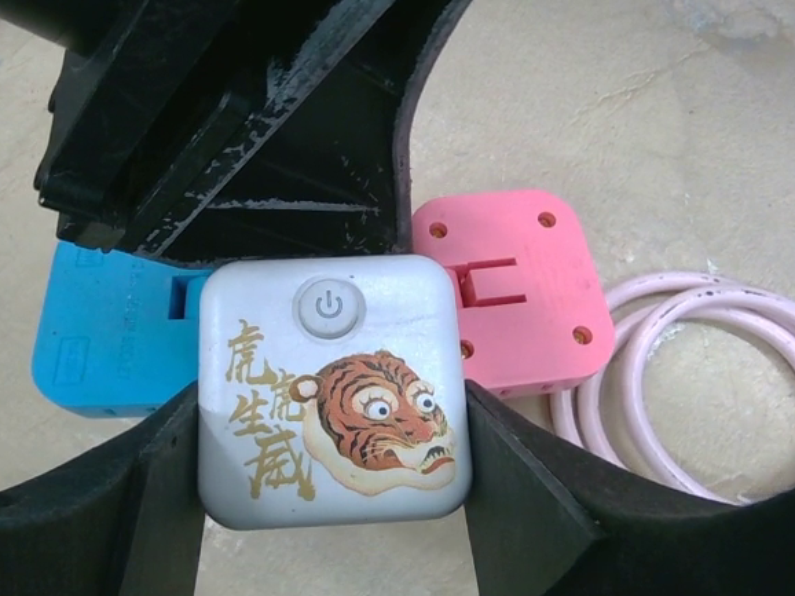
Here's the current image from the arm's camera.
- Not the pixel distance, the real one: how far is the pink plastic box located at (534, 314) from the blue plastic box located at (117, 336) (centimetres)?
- Close to 11.9 centimetres.
